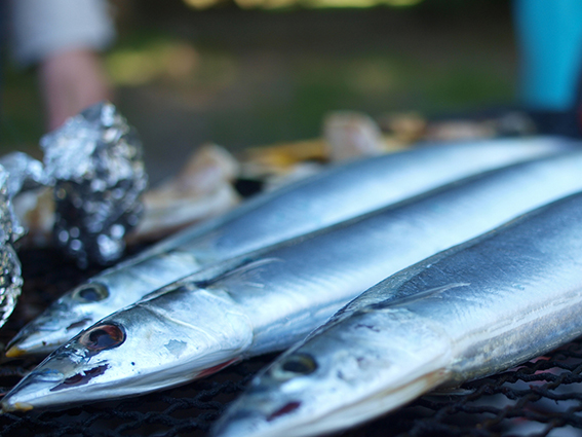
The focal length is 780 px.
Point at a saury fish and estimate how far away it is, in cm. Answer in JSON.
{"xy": [299, 284], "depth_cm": 22.0}
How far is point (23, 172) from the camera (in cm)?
25.8
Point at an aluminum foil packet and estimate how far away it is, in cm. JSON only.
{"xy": [95, 183], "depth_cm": 27.9}
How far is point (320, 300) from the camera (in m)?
0.220
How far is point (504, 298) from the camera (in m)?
0.196
